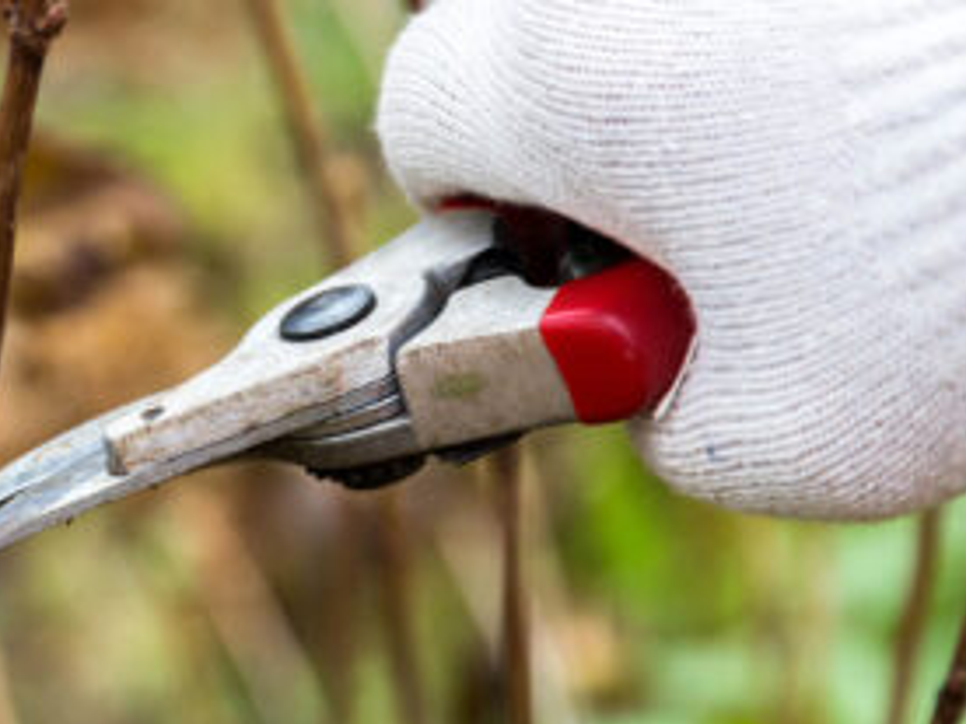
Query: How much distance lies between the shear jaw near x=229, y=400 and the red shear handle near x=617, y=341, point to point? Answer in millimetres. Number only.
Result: 53
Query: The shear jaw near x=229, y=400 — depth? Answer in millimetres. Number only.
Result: 396
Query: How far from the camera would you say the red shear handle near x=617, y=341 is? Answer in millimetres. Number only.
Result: 397
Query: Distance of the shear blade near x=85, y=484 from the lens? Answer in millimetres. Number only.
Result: 393
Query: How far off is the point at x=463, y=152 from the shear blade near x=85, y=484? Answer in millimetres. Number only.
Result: 76
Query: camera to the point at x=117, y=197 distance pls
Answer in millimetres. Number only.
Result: 759
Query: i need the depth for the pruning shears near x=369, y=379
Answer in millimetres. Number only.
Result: 401
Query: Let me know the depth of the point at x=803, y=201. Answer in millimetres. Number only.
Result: 388
